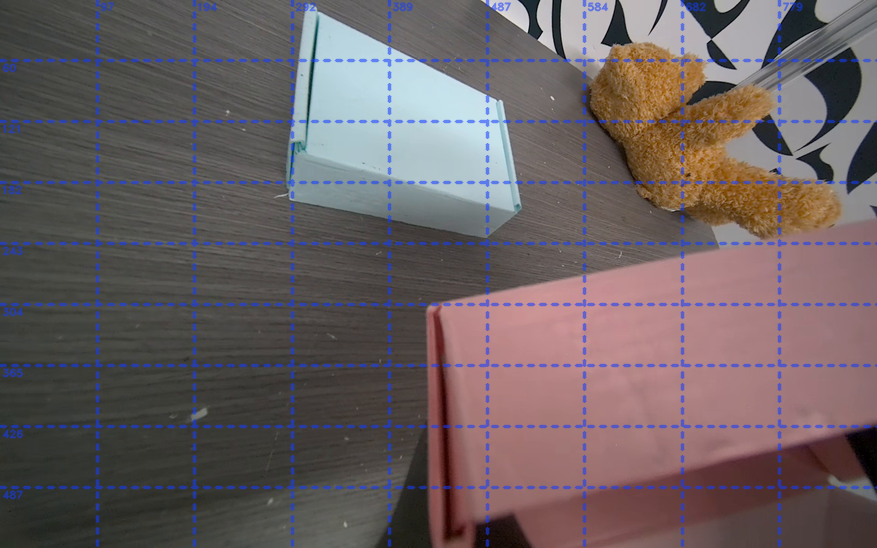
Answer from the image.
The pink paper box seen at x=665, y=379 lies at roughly two inches from the camera.
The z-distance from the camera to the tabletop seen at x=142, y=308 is five inches.
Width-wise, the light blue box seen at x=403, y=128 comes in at four inches.
